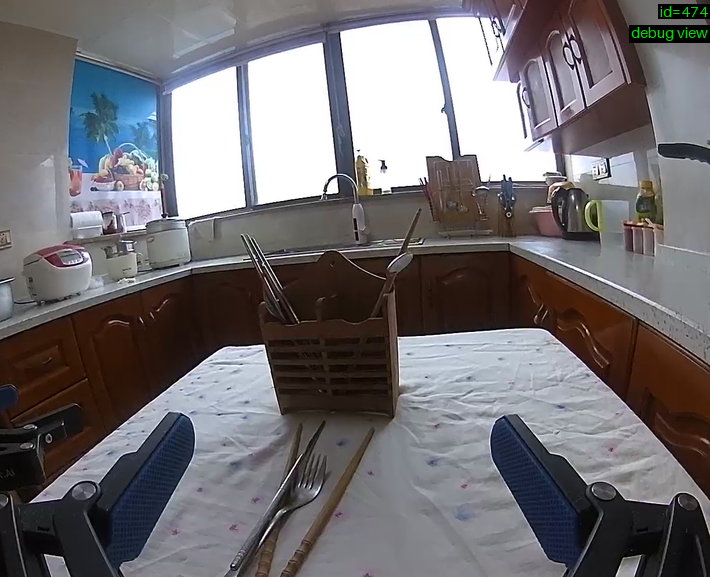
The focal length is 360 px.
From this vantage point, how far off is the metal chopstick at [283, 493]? 26.0 centimetres
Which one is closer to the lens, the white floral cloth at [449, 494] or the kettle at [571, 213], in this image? The white floral cloth
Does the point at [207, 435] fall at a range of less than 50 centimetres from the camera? Yep
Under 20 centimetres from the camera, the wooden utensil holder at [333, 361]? Nope
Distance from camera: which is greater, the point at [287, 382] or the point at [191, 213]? The point at [191, 213]
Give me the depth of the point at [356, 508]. 24.4 centimetres
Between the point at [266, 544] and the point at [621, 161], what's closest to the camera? The point at [266, 544]
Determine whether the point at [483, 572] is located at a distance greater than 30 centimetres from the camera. Nope
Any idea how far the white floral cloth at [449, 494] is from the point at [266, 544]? 14.9 centimetres
